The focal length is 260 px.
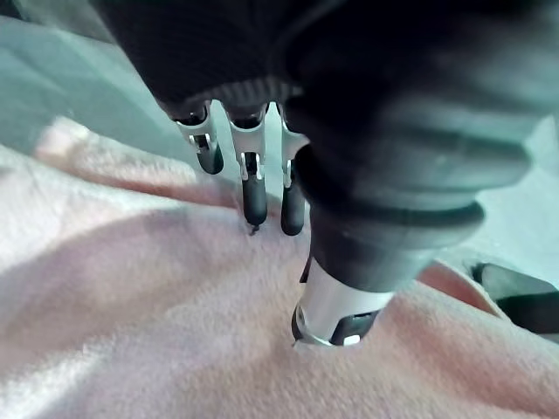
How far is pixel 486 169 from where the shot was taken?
4.8 cm

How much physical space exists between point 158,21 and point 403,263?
0.296 feet

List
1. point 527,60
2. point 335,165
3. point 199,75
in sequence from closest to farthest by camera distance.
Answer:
point 527,60 → point 335,165 → point 199,75

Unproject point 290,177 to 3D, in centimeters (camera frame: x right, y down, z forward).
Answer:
(0.2, -2.1, 13.6)

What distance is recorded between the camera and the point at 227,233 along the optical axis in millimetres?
161

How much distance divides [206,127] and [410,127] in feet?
0.369

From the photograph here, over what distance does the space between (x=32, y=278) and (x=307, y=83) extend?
0.170 m

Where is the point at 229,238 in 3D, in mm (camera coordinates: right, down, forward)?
(-35, 12, 160)

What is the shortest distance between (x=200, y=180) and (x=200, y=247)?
4.7 centimetres

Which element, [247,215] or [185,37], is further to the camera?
[247,215]

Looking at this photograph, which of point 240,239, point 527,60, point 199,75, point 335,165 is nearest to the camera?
point 527,60

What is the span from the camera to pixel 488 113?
4.3cm

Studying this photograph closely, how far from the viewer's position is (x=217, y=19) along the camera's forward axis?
6.9cm

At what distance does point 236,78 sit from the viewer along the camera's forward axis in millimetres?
79

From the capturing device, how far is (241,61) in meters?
0.074

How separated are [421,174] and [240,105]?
71 millimetres

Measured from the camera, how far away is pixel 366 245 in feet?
0.198

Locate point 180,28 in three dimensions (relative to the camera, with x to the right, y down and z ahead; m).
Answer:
(-0.030, -0.054, 0.076)

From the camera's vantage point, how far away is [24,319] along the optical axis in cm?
12.6

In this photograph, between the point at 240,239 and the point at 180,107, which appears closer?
the point at 180,107

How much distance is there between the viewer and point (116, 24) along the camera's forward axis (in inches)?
2.80

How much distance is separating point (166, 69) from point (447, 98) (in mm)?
86

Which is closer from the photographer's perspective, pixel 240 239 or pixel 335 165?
pixel 335 165
